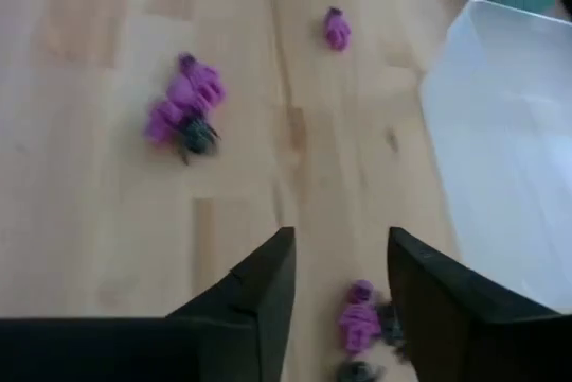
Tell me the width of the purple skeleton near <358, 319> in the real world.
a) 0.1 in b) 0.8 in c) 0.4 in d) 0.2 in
b
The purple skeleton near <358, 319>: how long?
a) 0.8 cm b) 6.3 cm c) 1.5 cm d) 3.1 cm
d
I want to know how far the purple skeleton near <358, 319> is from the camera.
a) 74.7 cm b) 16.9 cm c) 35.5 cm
b
